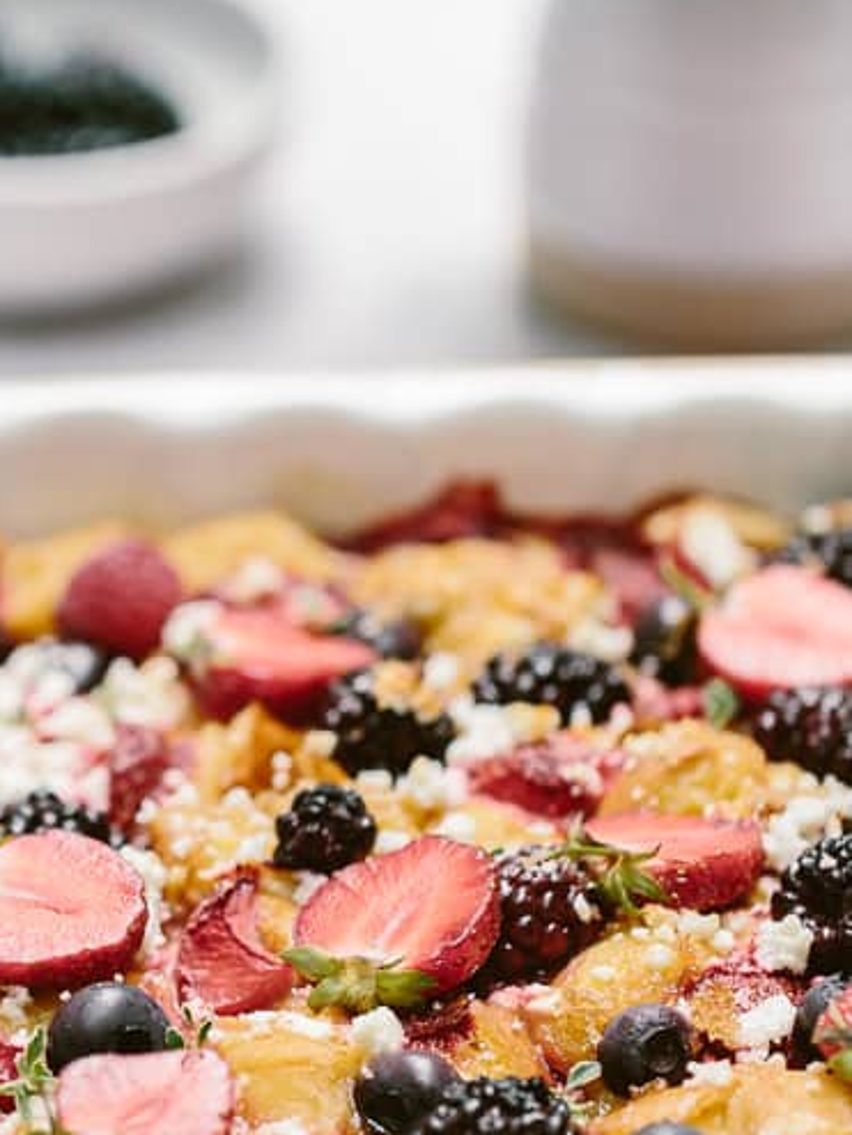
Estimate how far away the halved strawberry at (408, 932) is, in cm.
88.1
